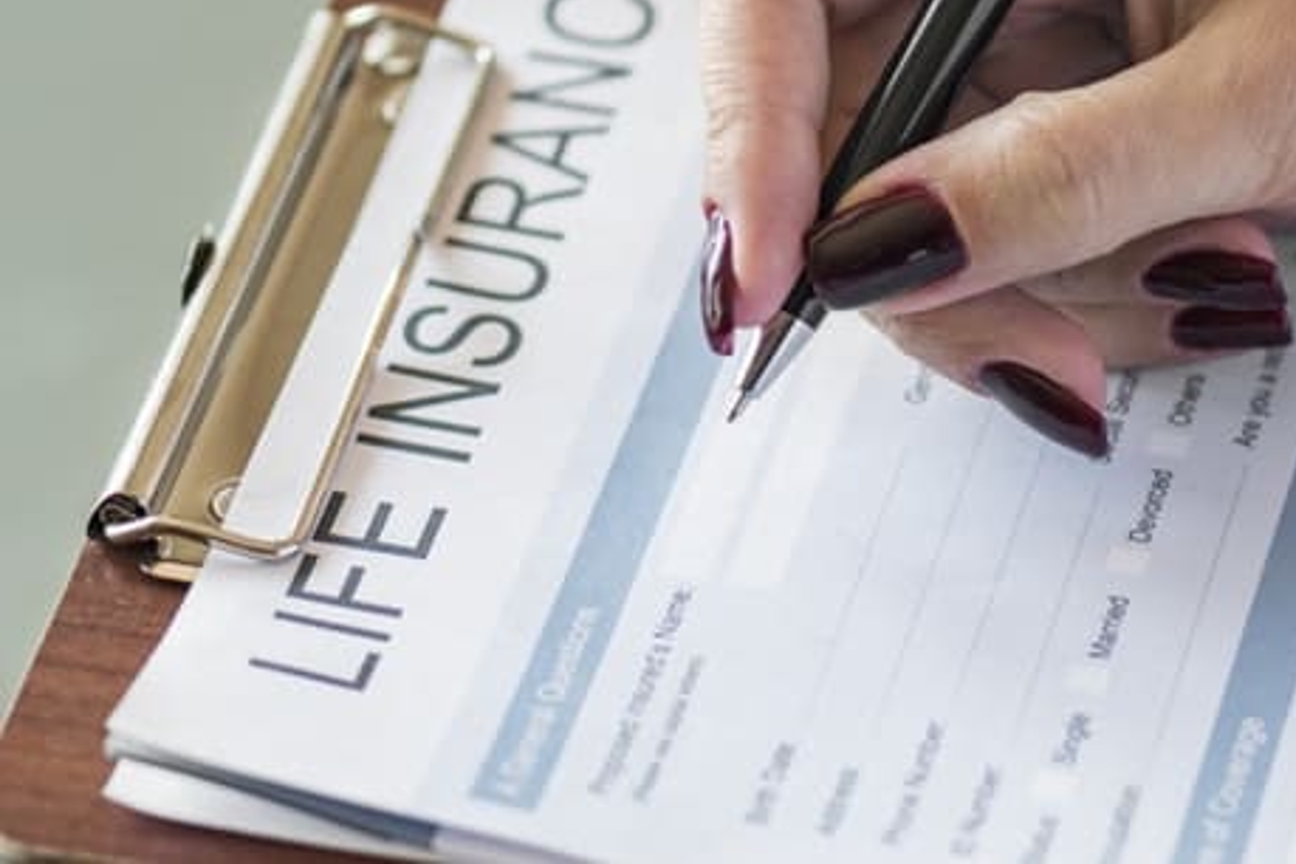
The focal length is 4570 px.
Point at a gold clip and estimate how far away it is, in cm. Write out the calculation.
Position in the image: (275, 295)
Edge pixels: (151, 571), (399, 12)
Apparent span = sqrt((399 - 151)^2 + (571 - 12)^2) = 612 px
Physical span: about 10.5 cm
Distance from the camera = focal length * physical span / apparent span = 4570 * 10.5 / 612 = 78.4 cm
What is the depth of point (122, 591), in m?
0.74
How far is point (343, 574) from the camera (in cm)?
74.2
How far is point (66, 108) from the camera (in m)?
0.83
